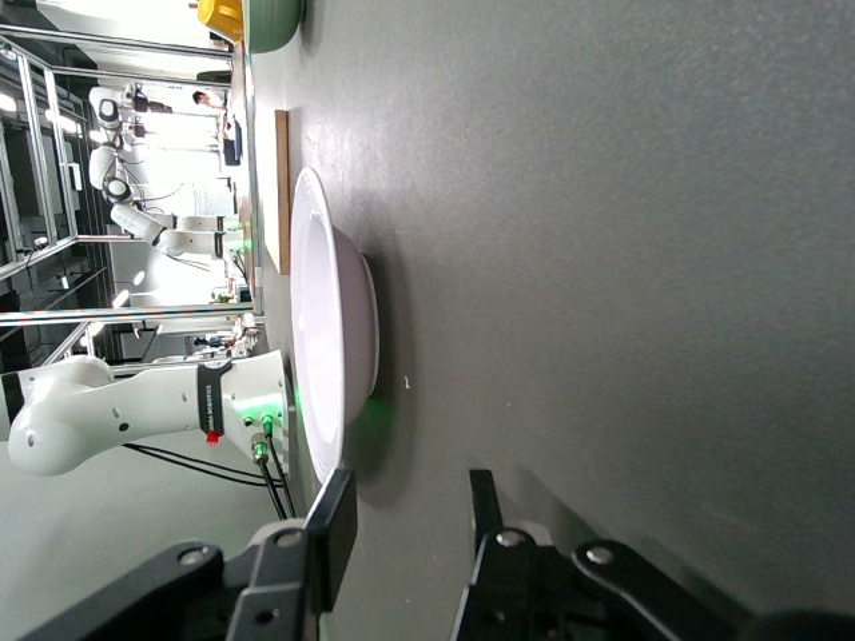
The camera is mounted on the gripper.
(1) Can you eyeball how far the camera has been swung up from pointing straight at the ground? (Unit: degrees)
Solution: 69°
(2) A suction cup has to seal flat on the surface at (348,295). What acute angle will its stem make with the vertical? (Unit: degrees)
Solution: 32°
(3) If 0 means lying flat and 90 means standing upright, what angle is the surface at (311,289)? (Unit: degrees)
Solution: 27°
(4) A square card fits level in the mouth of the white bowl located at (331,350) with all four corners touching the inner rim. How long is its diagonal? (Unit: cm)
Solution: 19.8 centimetres
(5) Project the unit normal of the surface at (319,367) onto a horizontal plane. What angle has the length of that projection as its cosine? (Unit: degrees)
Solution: 67°
